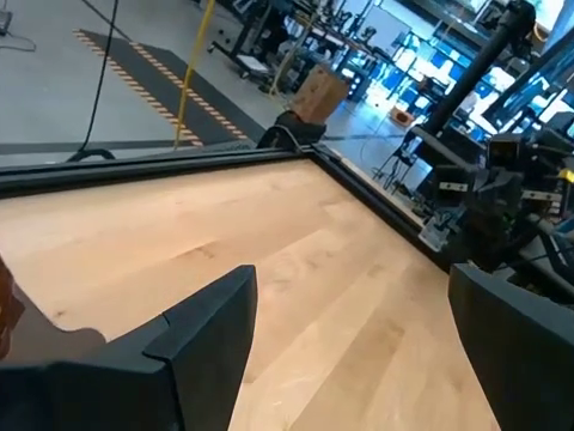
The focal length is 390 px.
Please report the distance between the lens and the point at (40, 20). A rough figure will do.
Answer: ~2553 mm
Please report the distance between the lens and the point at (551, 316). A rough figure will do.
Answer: ~69 mm
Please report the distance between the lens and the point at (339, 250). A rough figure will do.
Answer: ~554 mm
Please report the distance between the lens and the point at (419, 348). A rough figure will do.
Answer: ~469 mm
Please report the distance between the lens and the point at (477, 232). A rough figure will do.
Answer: ~710 mm
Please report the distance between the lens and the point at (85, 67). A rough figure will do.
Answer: ~2416 mm
